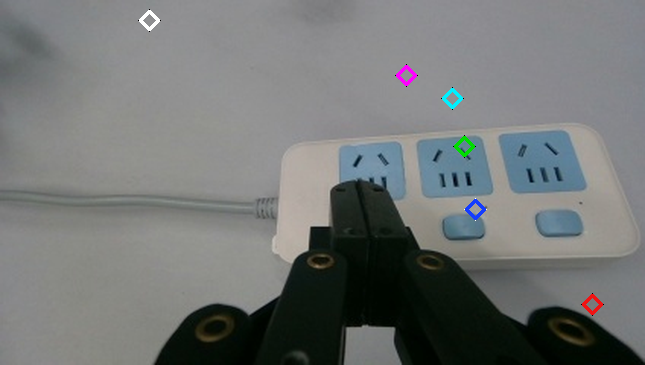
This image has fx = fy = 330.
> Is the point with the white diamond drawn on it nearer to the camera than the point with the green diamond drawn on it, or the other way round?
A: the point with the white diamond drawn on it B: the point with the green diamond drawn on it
B
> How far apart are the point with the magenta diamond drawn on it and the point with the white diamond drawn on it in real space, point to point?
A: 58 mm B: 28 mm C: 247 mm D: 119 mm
C
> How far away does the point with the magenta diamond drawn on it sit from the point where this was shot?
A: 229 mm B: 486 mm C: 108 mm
A
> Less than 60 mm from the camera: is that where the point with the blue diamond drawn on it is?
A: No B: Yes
A
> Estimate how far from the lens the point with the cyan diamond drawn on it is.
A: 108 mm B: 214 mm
B
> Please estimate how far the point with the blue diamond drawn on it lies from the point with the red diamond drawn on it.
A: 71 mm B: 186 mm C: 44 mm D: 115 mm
A
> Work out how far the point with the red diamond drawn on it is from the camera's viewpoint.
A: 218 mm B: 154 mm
B
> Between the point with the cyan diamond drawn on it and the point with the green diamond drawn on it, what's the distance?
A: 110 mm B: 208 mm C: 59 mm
C
